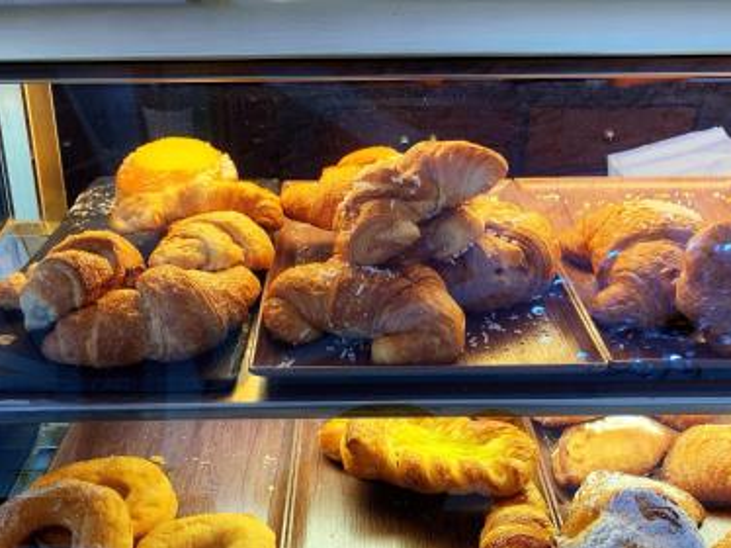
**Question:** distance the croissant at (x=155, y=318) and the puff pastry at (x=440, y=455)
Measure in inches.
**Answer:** Around 10.4 in.

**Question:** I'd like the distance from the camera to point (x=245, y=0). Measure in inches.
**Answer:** Around 30.8 in.

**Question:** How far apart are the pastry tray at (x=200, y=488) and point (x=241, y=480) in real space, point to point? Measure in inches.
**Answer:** Around 1.3 in.

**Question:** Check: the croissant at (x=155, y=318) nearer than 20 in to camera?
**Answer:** No.

